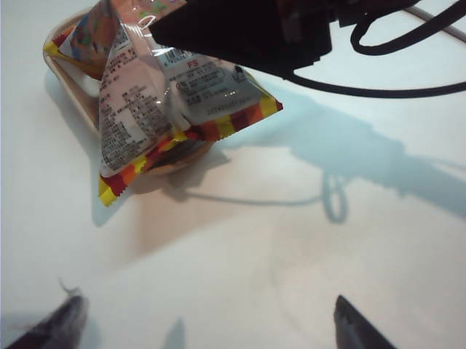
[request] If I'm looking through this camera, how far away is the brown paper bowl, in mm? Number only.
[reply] 297
